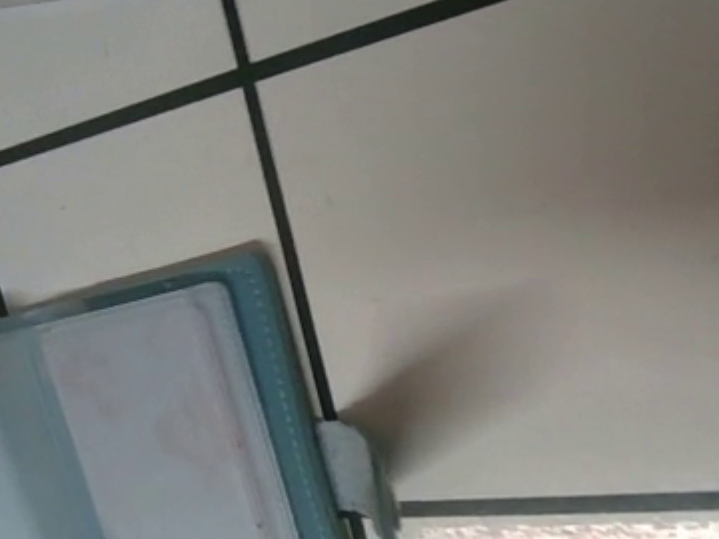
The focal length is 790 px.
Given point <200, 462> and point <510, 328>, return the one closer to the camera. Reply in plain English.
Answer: Comparing point <200, 462> with point <510, 328>, the nearer to the camera is point <510, 328>.
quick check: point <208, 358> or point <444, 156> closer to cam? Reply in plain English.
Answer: The nearer to the camera, of point <208, 358> and point <444, 156>, is point <444, 156>.
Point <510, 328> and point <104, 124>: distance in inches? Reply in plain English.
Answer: The Euclidean distance from point <510, 328> to point <104, 124> measures 4.3 inches.
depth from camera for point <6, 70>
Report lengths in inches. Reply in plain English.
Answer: Point <6, 70> has a depth from the camera of 8.3 inches.
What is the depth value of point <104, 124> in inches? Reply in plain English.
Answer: The distance between the camera and point <104, 124> comes out to 7.8 inches.
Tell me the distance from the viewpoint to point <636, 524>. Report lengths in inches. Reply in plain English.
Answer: From the lens, point <636, 524> is about 5.8 inches away.
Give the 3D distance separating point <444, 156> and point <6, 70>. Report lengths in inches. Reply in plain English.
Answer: The estimated distance from point <6, 70> to point <444, 156> is 4.8 inches.
